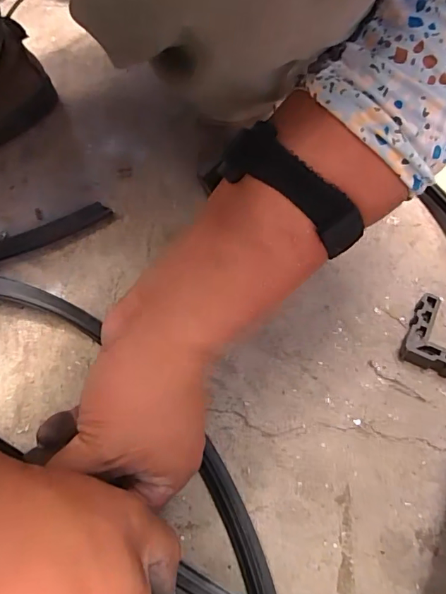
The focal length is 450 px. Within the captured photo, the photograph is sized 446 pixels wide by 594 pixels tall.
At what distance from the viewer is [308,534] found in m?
0.298

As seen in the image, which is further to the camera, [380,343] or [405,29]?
[380,343]

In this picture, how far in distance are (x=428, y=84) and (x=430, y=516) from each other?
0.871ft

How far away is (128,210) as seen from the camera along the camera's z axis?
44.2 centimetres

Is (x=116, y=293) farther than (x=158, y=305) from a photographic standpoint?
Yes

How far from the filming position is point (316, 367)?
0.355m

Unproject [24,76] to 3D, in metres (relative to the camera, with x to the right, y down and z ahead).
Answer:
(-0.211, -0.234, 0.473)

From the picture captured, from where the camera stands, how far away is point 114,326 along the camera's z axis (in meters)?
0.233

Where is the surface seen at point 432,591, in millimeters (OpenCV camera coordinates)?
(129, 181, 277)

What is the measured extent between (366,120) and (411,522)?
10.08 inches

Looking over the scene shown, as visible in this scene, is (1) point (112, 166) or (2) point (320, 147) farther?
(1) point (112, 166)

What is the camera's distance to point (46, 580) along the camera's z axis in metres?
0.167

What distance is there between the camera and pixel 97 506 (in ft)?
0.628

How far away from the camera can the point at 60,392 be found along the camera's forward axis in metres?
0.352

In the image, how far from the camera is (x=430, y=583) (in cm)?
28.0

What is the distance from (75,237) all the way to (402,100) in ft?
1.062

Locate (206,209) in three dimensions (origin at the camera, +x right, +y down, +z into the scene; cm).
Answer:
(-0.9, -4.7, 23.6)

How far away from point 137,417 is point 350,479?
0.582 feet

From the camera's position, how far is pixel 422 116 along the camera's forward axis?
7.51 inches

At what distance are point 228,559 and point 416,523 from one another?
125mm

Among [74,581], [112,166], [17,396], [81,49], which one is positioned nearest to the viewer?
[74,581]

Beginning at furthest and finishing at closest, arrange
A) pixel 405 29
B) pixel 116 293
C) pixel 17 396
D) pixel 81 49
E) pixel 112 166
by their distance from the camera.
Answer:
pixel 81 49 > pixel 112 166 > pixel 116 293 > pixel 17 396 > pixel 405 29

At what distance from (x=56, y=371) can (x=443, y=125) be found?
31.6 centimetres
